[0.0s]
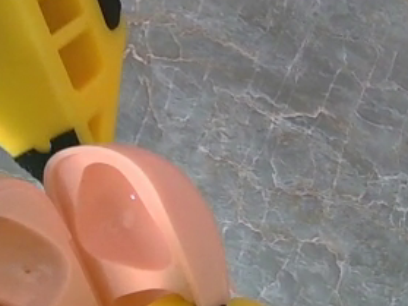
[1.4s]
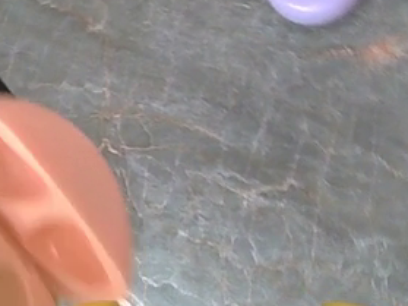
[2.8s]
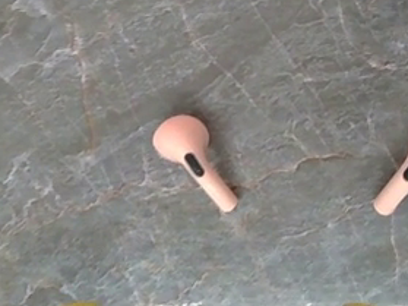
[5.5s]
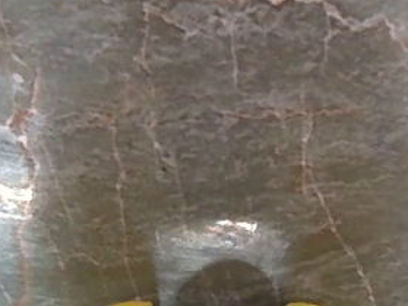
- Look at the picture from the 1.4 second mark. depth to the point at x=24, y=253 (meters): 0.106
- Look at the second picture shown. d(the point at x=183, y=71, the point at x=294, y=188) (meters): 0.084
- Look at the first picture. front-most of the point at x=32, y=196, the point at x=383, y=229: point at x=32, y=196
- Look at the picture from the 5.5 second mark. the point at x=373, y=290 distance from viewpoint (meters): 0.091
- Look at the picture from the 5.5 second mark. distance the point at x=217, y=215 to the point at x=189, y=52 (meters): 0.025
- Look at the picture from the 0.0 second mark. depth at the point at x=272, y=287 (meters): 0.273
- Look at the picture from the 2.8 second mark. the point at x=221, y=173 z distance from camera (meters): 0.175
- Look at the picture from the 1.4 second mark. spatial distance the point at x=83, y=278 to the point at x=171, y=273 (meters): 0.190
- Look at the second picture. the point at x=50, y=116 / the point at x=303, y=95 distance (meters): 0.188
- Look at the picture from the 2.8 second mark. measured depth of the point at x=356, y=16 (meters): 0.149
